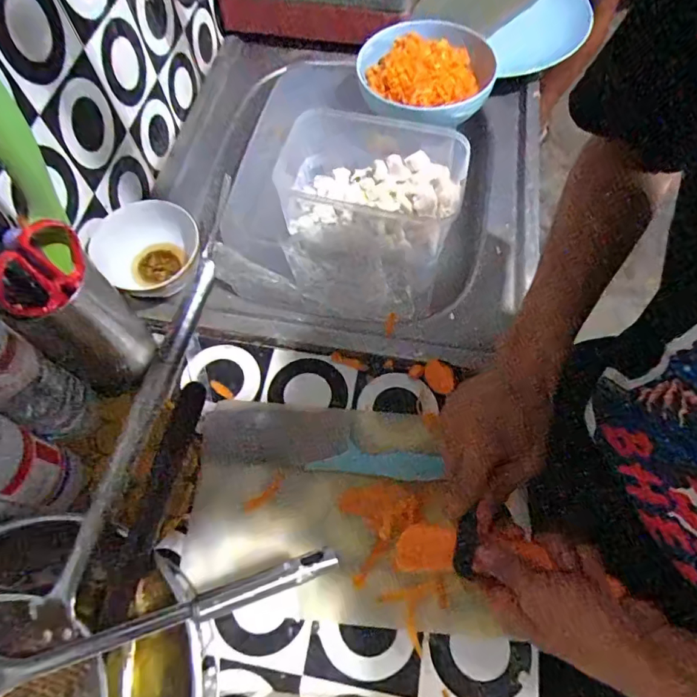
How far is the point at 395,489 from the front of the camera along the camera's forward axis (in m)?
0.458

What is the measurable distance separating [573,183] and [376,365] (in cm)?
25.4

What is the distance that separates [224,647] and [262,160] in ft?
2.032

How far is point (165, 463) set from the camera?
38.1cm

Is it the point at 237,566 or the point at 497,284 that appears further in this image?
the point at 497,284

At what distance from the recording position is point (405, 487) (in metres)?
0.458

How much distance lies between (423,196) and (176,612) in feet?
1.532

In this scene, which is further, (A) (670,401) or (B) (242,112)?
(B) (242,112)

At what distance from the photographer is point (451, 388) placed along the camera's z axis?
1.630ft

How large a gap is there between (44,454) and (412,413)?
0.341m

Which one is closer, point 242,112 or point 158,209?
point 158,209

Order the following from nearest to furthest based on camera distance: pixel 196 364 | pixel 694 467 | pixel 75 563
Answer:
pixel 694 467
pixel 75 563
pixel 196 364

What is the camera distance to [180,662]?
0.374 m

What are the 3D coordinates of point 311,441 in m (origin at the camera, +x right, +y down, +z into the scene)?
(-0.038, 0.096, 0.485)

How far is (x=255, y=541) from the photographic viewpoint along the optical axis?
17.42 inches

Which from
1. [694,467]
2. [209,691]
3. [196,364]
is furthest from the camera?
[196,364]

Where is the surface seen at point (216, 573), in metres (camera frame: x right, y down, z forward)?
(-0.120, 0.205, 0.428)

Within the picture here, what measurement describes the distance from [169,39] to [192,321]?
15.50 inches

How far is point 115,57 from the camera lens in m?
0.490

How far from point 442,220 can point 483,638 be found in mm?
417

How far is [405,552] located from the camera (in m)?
0.374

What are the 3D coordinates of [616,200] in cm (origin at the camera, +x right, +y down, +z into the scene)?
(21.7, -12.0, 38.1)

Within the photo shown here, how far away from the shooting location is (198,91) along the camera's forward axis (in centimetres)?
66.7
